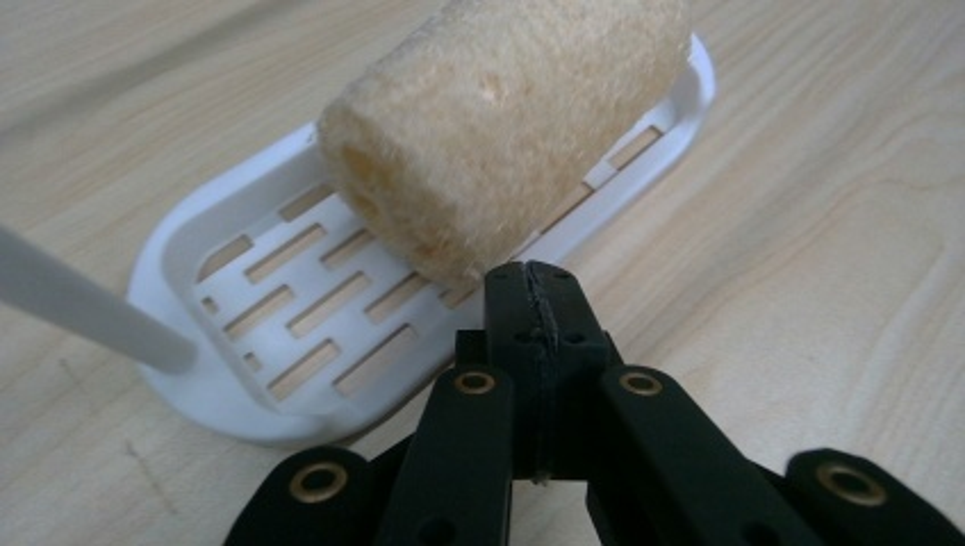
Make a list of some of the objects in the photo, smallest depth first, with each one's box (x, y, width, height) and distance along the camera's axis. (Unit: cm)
- beige loofah sponge: [319, 0, 371, 289], 8.9 cm
- white plastic basket: [14, 36, 701, 408], 11.7 cm

